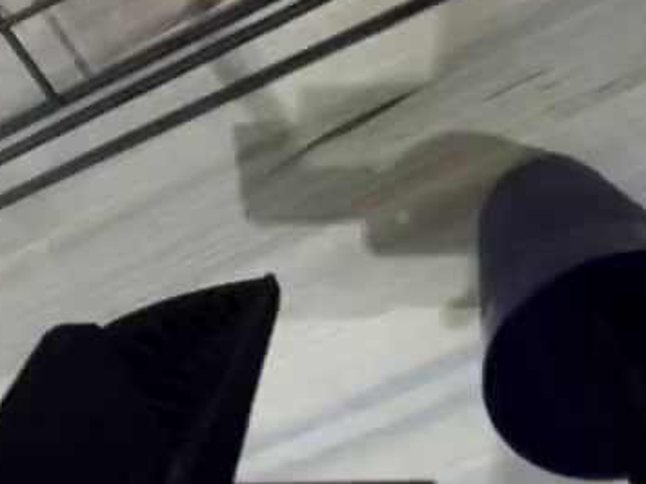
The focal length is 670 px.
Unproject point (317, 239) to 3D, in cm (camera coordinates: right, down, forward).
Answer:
(-0.2, -0.1, 27.4)

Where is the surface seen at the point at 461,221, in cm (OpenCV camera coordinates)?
(5.6, -0.8, 26.5)

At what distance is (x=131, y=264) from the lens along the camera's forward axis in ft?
0.942

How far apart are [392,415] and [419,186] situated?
0.377 ft

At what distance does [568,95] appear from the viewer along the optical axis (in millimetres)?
239

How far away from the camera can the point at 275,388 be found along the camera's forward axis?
0.309m

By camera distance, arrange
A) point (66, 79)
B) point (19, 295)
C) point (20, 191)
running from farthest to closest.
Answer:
1. point (19, 295)
2. point (20, 191)
3. point (66, 79)

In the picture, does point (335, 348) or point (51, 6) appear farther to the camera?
point (335, 348)

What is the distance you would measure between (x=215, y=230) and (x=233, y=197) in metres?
0.017

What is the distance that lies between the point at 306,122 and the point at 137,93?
0.062 meters

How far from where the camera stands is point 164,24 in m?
0.243

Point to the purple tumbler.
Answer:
(601, 312)

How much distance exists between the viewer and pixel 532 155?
0.250 meters

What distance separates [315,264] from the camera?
0.917 ft

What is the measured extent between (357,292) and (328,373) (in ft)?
0.146

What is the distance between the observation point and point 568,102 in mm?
240

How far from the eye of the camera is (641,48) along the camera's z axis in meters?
0.229
